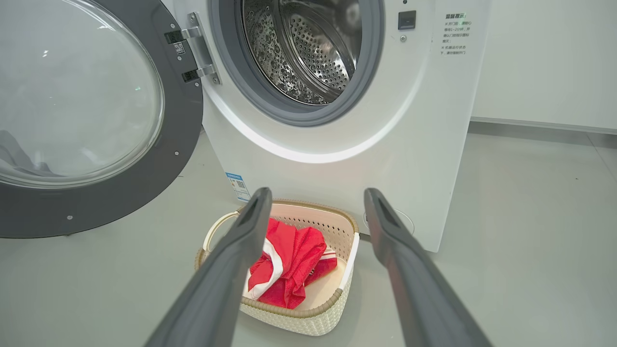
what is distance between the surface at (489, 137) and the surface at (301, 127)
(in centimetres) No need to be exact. 70 cm
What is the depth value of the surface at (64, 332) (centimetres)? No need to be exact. 45 cm
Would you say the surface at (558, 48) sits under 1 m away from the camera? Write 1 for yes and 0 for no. 1
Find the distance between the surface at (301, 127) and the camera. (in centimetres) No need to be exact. 46 cm
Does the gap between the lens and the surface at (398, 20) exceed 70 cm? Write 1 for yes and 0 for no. 0
